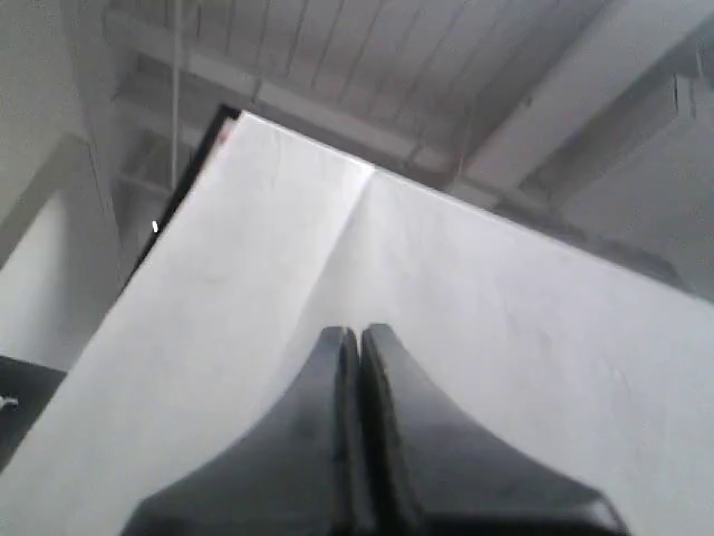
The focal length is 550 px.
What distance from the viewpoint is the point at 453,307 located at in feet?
2.03

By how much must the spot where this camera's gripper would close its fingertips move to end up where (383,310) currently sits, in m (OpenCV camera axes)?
(0.030, 0.044, 0.492)

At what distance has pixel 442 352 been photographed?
600 millimetres

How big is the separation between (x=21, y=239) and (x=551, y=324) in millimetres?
2979

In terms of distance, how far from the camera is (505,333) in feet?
2.03

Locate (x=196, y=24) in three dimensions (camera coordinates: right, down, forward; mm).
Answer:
(-828, -1149, 2905)

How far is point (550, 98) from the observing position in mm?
2148

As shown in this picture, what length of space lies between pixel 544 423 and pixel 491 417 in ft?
0.20

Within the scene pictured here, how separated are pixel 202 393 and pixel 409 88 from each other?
7.627ft

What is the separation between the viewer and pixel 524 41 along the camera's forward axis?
2.22 metres

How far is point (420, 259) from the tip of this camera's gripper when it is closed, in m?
0.52

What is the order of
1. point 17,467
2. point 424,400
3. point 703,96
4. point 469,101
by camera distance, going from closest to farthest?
1. point 424,400
2. point 17,467
3. point 703,96
4. point 469,101

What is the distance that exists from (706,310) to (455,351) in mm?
327

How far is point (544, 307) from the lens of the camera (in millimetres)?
637

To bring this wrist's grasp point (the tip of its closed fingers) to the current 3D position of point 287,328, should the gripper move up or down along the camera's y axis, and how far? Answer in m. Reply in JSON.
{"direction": "down", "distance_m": 0.067}

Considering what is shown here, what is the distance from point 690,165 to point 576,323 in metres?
1.89

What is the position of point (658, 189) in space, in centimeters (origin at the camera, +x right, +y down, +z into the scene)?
(128.0, -22.7, 233.6)

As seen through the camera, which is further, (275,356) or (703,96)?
(703,96)

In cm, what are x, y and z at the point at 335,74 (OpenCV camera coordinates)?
(-10.1, -86.7, 282.7)

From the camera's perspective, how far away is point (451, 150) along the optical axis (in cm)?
290.0

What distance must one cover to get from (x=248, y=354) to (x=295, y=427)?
1.888 ft

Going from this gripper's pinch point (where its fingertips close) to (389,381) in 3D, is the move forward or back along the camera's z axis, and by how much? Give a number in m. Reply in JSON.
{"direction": "back", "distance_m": 0.030}

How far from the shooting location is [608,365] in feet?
2.06

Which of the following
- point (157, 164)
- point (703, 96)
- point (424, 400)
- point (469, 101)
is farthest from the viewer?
point (157, 164)

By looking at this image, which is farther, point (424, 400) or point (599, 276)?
point (599, 276)

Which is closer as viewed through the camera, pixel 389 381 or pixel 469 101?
pixel 389 381

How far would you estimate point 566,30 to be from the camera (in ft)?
6.86
